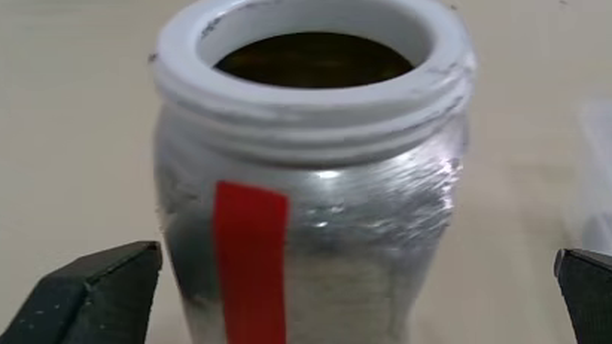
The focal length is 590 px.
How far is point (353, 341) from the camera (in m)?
0.092
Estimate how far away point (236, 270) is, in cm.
8.1
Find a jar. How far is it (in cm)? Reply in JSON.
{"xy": [311, 270], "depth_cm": 7.8}
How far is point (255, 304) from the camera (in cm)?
8.5
